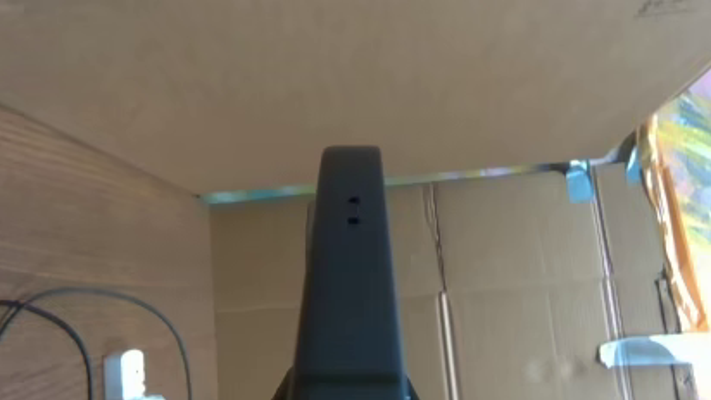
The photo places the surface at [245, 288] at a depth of 1099 millimeters.
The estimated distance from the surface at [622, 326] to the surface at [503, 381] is 236 millimeters.
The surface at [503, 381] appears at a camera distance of 1013 millimeters.
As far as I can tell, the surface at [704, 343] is 980 millimeters from the camera.
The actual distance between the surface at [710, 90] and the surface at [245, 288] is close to 971 millimeters.
